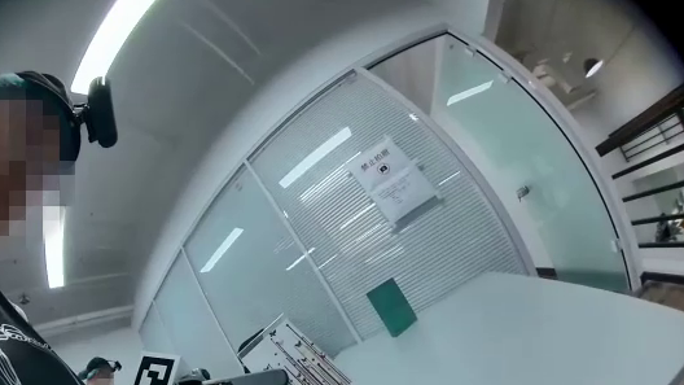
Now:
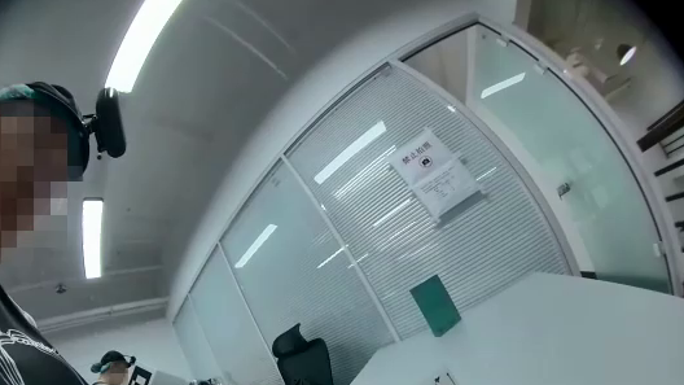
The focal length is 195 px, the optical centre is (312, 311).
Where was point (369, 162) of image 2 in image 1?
[330, 169]
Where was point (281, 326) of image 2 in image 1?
[246, 331]
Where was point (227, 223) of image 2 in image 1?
[191, 228]
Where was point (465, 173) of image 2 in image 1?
[422, 179]
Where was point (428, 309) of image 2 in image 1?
[384, 311]
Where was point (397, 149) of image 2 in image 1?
[359, 155]
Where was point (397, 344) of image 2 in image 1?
[358, 345]
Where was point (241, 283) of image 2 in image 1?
[205, 288]
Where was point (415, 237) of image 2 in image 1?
[372, 242]
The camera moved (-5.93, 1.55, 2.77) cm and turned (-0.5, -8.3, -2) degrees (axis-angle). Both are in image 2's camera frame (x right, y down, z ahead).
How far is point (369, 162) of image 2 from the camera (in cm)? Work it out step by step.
In image 1: (330, 169)
Lens distortion: too large to triangulate
Depth ≈ 104.6 cm
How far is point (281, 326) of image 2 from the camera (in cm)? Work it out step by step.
In image 1: (246, 331)
Lens distortion: small
Corrected for the turn = (246, 331) rotated by (0.5, 8.3, 2) degrees = (276, 327)
Shift in x = 276 - 281 = -5 px, too small to triangulate
Depth ≈ 169.1 cm
